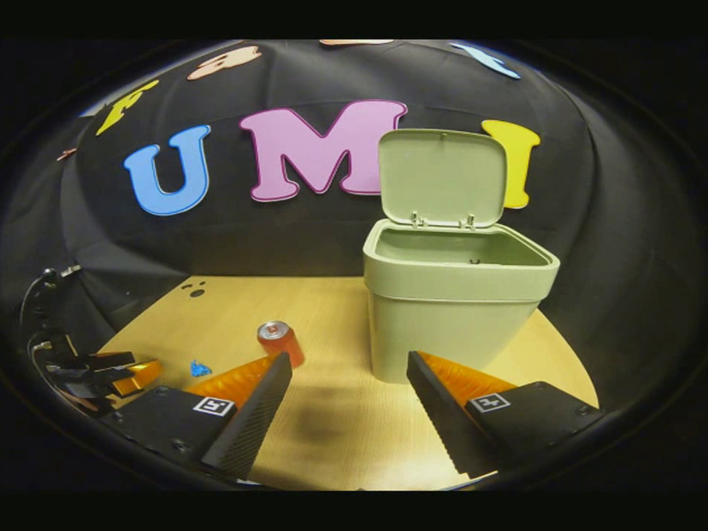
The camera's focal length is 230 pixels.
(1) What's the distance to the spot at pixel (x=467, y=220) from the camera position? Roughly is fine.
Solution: 14 in
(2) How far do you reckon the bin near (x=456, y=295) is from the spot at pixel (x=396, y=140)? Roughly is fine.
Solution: 11 in
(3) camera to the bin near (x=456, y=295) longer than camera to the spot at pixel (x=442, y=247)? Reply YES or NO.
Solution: NO
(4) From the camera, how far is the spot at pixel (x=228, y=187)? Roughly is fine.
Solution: 19 in
